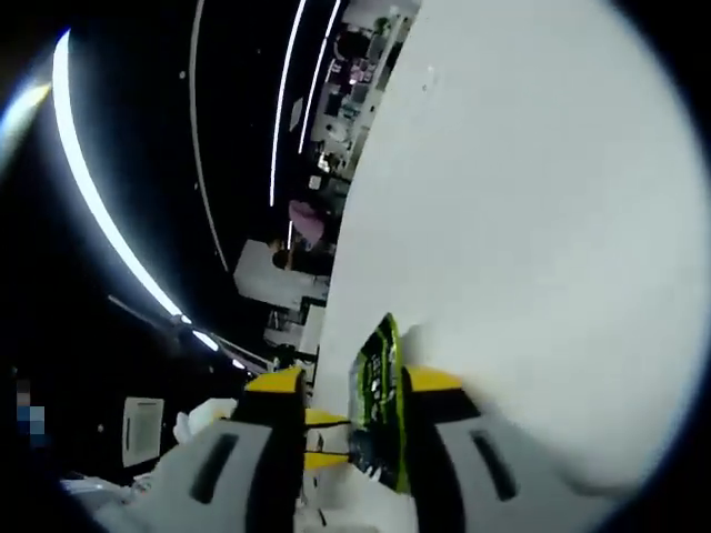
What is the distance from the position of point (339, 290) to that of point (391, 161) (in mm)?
326

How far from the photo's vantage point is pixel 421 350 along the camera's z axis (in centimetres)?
12.8

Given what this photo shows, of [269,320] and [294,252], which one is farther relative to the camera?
[269,320]

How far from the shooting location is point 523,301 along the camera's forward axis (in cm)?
6.6

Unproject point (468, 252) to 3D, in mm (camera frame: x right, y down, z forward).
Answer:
(57, -7, 107)

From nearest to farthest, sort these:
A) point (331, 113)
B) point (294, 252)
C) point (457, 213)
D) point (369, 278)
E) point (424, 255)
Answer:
point (457, 213) → point (424, 255) → point (369, 278) → point (294, 252) → point (331, 113)

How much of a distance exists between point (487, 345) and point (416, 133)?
233mm

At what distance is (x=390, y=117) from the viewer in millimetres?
407

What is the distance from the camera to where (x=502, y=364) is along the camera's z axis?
0.067 m

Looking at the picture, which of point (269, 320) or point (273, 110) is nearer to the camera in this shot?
point (273, 110)

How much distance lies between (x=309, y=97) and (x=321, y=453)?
5.437 m

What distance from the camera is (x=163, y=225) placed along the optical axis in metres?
2.221

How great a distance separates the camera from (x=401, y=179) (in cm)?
25.1

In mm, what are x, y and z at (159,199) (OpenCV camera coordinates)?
(-2312, -791, 1981)

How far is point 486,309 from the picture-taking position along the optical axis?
0.280 ft

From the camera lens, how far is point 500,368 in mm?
68

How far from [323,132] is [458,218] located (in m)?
5.373

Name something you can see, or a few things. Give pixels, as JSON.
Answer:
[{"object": "sachet", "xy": [380, 402]}]
